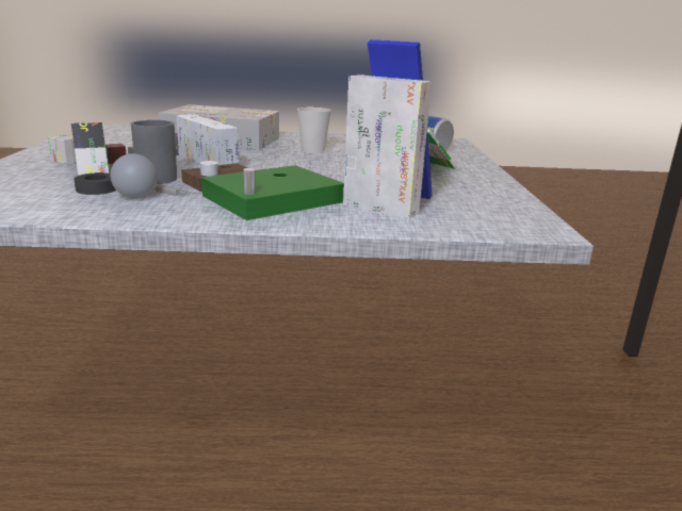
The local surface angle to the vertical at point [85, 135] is 25°.
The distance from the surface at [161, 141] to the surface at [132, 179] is 11.8 cm.
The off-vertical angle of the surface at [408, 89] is 0°.
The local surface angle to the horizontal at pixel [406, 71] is 67°.
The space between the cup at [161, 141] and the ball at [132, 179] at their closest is 4.3 cm.
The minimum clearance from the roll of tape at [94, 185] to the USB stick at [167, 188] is 6.0 cm.
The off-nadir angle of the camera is 68°.
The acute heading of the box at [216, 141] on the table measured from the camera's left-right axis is 51°.
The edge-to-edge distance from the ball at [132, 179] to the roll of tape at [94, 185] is 1.9 cm.
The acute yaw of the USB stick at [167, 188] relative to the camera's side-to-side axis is 26°.
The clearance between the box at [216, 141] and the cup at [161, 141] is 7.1 cm.
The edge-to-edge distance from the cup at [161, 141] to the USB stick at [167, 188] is 3.4 cm.
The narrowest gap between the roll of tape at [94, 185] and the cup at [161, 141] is 3.9 cm.
